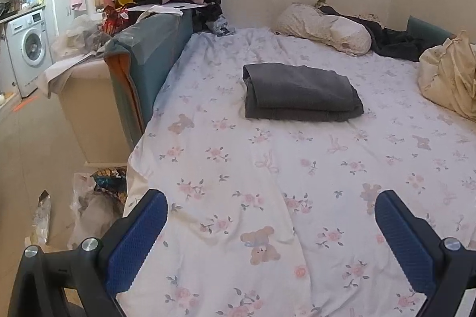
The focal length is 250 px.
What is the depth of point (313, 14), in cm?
131.6
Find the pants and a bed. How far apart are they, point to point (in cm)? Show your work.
Pants: pixel (301, 99), depth ≈ 57.9 cm
Bed: pixel (309, 264), depth ≈ 29.1 cm
Difference in the image plane ≈ 25.0 cm
Depth difference = 57.9 - 29.1 = 28.8 cm
Straight-line distance = sqrt(difference in the image plane^2 + depth difference^2) = sqrt(25.0^2 + 28.8^2) = 38.1 cm
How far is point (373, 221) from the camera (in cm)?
35.3
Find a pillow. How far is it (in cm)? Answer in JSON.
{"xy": [325, 29], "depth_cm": 121.4}
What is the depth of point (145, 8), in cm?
78.5
